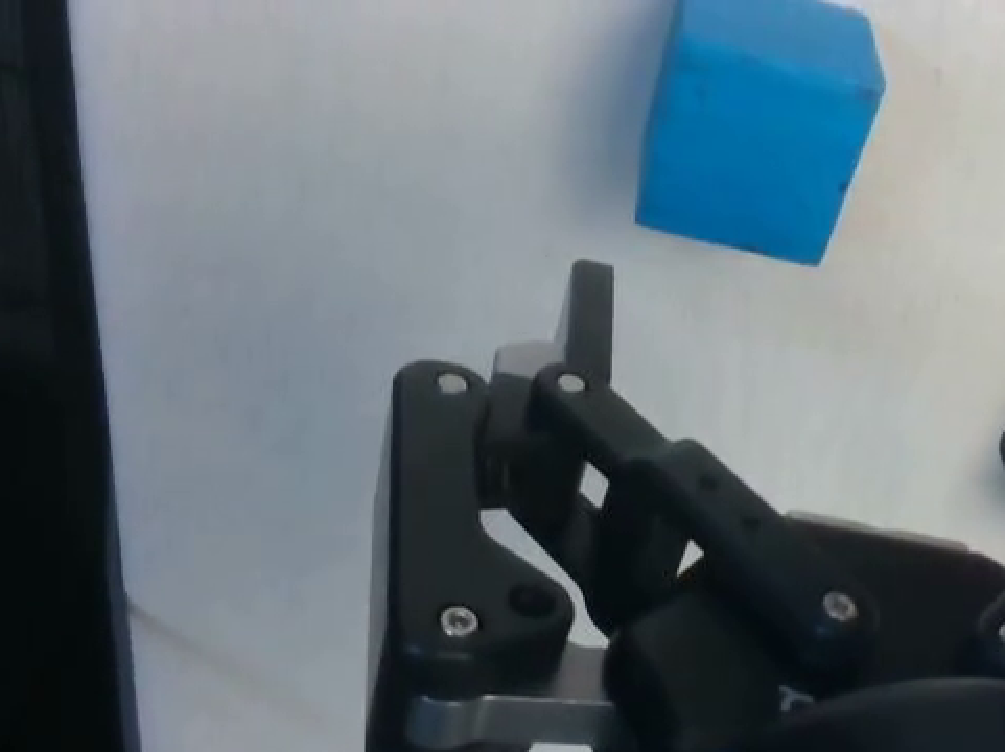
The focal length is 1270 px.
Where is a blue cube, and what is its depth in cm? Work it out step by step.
Location: (772, 84)
Opposite edges: (654, 94), (861, 144)
Size in pixels = sqrt((861 - 654)^2 + (144 - 94)^2) = 213 px
True size ≈ 5.1 cm
Distance from the camera = focal length * true size / size in pixels = 1270 * 5.1 / 213 = 30.4 cm
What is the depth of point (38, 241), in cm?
120.4
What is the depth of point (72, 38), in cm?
34.9
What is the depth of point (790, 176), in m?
0.31
